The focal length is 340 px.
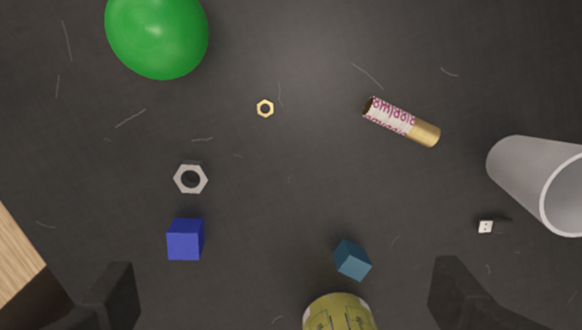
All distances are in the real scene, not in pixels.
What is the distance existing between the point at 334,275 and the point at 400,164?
0.428 ft

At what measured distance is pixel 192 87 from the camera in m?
0.283

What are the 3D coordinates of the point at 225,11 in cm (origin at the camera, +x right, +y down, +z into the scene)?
(-5.0, -11.8, 26.6)

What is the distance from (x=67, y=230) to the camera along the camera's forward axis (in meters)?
0.317

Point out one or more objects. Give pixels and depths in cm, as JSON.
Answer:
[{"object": "cup", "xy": [573, 189], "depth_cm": 28.0}, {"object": "cube", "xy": [185, 239], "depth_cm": 29.6}, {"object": "block", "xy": [351, 260], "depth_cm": 30.9}, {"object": "nut", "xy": [262, 112], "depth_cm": 28.6}, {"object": "battery", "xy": [401, 122], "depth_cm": 28.3}, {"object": "ball", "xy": [156, 26], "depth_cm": 20.7}]

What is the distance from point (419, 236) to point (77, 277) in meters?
0.340

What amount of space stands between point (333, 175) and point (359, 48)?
0.362ft

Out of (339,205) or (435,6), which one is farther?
(339,205)

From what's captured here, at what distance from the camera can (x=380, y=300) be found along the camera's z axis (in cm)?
36.1

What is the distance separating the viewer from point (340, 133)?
0.302 metres

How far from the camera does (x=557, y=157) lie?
0.794ft

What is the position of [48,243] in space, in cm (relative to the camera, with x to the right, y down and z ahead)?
(-23.0, 7.4, 32.0)

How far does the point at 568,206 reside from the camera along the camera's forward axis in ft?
0.902

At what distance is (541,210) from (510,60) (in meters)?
0.127

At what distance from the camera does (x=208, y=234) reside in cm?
32.6

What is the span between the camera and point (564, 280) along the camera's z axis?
0.365 meters

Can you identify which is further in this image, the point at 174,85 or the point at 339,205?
the point at 339,205
